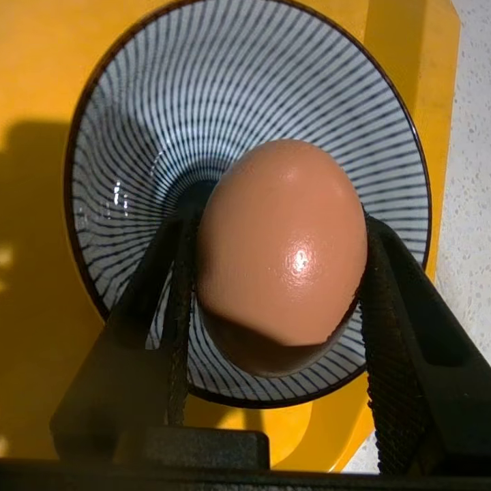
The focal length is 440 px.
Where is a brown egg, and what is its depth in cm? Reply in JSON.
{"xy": [282, 246], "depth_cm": 10.1}
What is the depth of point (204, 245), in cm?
11.3
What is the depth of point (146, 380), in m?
0.077
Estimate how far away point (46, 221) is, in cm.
15.0
